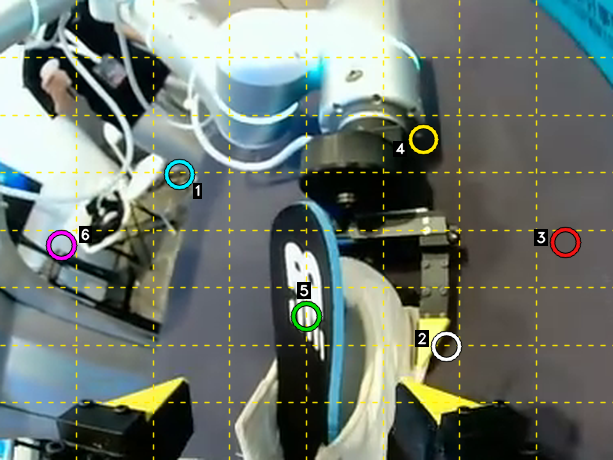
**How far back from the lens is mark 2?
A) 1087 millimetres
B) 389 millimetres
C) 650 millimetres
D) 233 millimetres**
D

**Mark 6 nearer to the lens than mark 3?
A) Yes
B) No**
B

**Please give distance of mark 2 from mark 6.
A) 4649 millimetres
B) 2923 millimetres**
B

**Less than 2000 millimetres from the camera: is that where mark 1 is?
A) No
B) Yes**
A

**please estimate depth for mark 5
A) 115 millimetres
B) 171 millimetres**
B

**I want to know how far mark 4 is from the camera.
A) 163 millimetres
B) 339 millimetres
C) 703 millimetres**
B

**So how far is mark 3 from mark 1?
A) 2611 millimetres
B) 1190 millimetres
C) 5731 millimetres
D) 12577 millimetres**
A

